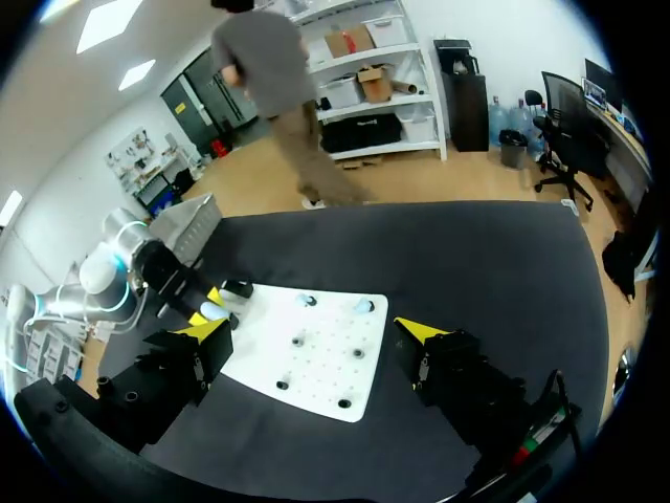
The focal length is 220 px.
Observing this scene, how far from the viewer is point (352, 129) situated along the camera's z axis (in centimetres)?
174.1

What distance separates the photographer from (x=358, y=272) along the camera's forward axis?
31.0cm

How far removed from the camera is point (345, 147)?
184.4cm

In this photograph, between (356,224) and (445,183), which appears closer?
(356,224)

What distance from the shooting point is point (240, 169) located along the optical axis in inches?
121.18

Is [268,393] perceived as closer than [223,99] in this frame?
Yes

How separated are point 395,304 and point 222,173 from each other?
3782 millimetres

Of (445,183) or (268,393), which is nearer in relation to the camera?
(268,393)

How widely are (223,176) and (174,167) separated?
5.454 feet

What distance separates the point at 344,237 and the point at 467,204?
220 mm

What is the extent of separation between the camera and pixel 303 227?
424mm

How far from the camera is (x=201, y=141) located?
3874mm

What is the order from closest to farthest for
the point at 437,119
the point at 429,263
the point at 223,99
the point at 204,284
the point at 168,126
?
the point at 429,263 → the point at 204,284 → the point at 437,119 → the point at 223,99 → the point at 168,126

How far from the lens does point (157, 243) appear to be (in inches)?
10.77

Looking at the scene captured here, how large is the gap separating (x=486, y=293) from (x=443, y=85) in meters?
2.032

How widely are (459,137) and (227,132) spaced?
12.762ft

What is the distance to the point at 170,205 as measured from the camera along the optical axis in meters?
3.182

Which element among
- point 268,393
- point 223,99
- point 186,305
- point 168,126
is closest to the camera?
point 268,393

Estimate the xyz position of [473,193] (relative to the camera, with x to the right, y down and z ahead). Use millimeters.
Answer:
(1038, -348, 1215)

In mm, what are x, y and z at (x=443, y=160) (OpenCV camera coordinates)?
(1013, -692, 1536)

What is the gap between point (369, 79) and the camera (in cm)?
118.6

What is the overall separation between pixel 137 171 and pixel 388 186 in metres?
4.335

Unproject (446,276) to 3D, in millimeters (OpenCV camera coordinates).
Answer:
(163, 41, 252)
